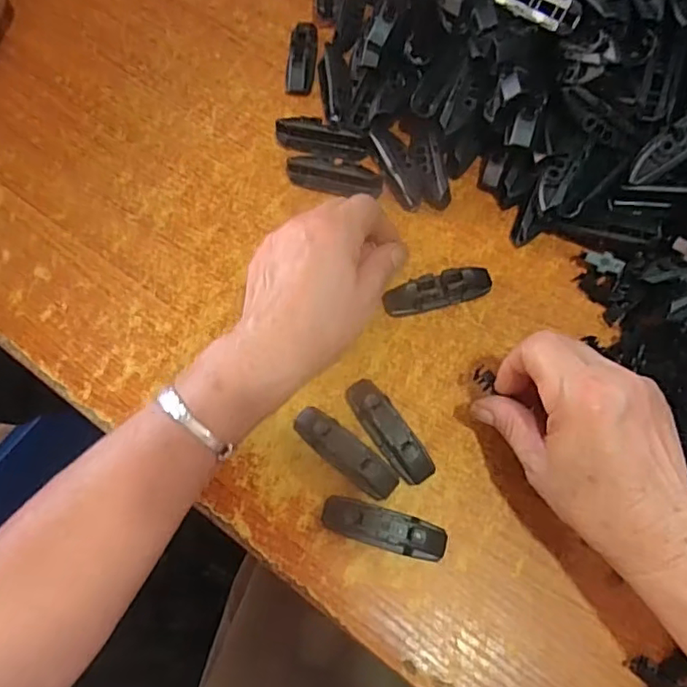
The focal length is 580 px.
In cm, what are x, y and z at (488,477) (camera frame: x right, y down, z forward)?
(8.9, 8.2, 35.9)

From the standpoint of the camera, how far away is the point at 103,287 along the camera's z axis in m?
0.412

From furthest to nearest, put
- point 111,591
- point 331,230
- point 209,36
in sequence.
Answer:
point 209,36, point 331,230, point 111,591

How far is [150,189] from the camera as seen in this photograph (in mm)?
444

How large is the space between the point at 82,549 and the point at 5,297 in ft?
0.716

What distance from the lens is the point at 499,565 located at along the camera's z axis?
34.1cm

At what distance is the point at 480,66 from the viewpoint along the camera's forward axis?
42.5 cm

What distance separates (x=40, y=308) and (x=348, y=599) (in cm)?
28.3

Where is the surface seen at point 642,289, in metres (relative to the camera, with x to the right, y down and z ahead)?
(0.202, -0.037, 0.394)

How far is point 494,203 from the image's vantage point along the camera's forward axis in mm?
432

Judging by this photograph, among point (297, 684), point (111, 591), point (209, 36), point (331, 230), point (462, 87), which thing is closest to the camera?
point (111, 591)

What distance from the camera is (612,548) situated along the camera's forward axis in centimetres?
26.9

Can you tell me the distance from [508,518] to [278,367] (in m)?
0.166

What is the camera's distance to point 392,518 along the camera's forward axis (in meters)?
0.334

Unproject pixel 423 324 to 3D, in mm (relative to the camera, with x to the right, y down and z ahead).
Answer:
(55, -13, 400)

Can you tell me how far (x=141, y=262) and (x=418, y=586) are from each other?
285mm

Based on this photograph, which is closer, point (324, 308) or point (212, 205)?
point (324, 308)

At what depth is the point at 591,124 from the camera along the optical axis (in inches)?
15.64

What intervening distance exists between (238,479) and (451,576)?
139 millimetres

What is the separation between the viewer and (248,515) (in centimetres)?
35.3

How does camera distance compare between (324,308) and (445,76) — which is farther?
(445,76)

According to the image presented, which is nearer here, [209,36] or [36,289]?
[36,289]

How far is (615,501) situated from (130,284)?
1.088ft
